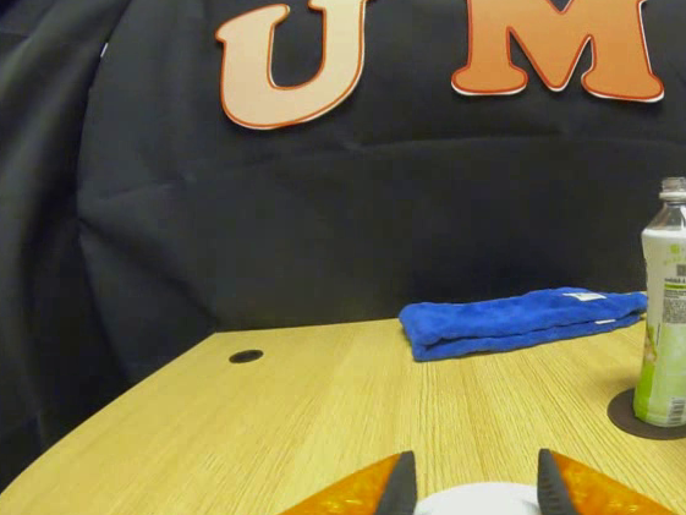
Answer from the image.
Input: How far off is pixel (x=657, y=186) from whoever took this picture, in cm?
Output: 49.8 cm
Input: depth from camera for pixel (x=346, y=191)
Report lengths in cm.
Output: 66.3 cm
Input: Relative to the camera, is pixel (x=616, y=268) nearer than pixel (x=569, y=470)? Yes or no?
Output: No
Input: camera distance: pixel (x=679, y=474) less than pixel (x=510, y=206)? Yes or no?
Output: Yes
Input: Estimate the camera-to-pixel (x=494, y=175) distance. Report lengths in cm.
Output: 58.8 cm
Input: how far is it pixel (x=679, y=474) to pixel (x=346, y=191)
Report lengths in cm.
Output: 62.9 cm
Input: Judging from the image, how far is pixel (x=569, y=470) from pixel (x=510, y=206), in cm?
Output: 56.3 cm
